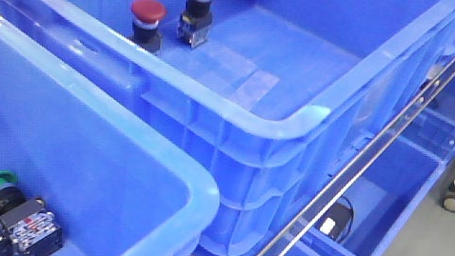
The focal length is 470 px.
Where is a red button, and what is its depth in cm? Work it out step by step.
Position in the image: (149, 11)
Edges: (131, 10), (166, 10)
Size in the image = 166 - 131 = 35 px
Physical size ≈ 3.8 cm
Depth = focal length · physical size / size in the image = 470 · 3.8 / 35 = 51.0 cm
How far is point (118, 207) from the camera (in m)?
0.308
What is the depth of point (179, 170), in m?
0.245
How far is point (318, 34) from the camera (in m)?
0.653
